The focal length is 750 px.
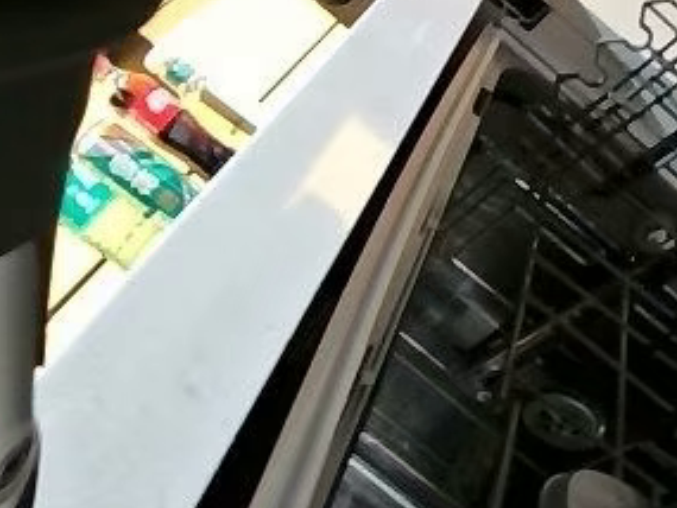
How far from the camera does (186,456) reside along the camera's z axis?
0.531 ft

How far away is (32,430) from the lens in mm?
82

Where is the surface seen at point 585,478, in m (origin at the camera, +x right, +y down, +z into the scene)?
(0.127, 0.114, 0.404)

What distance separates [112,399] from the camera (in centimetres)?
16.0

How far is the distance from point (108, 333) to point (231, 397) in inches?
1.23

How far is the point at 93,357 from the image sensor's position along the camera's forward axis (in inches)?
6.42

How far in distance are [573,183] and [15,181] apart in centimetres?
59.1

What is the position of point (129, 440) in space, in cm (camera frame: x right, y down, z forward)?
(-4.2, 3.7, 15.7)

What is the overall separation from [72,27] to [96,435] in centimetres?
11.4

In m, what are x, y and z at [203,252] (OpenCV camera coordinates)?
(-0.035, -0.001, 0.194)

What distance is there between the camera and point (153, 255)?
0.18 m

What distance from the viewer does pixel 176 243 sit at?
191mm

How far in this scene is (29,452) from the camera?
8.2 centimetres

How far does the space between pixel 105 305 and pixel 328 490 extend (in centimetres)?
10.5

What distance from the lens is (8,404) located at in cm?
7.6

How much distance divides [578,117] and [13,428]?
23.07 inches

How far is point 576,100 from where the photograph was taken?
0.60 meters
